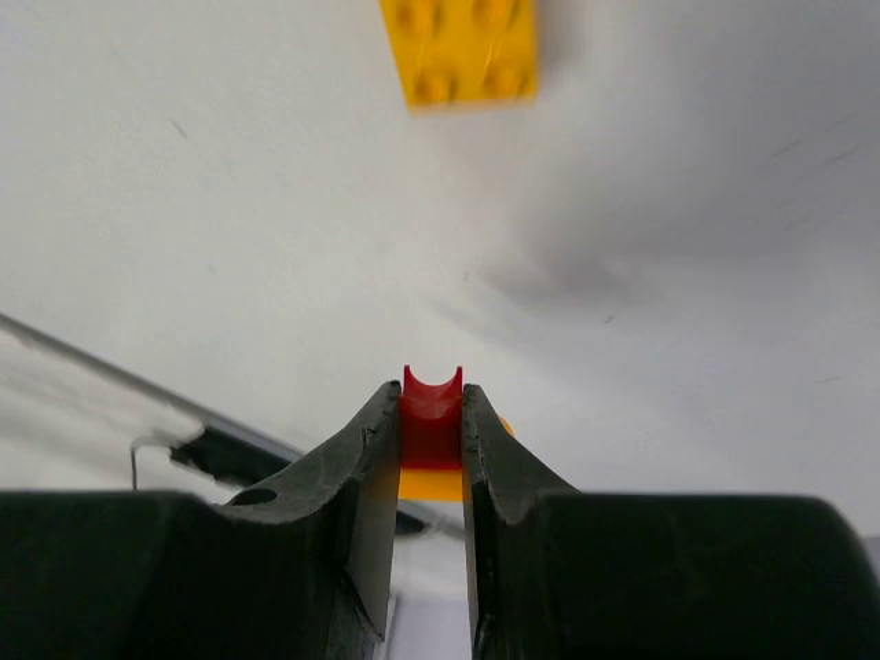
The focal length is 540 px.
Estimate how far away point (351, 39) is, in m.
0.13
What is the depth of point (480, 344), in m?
0.23
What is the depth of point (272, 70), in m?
0.14
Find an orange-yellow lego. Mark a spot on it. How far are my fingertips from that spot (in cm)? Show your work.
Where the fingertips would meet: at (431, 394), depth ≈ 14.9 cm
Orange-yellow lego: at (462, 51), depth ≈ 10.9 cm
Forward = object depth − fingertip depth = 10.9 − 14.9 = -4.0 cm
Right of the fingertips ≈ 0.8 cm
Down from the fingertips ≈ -7.5 cm
Straight-line distance = √(forward² + right² + down²) = √((-4.0)² + 0.8² + (-7.5)²) = 8.5 cm
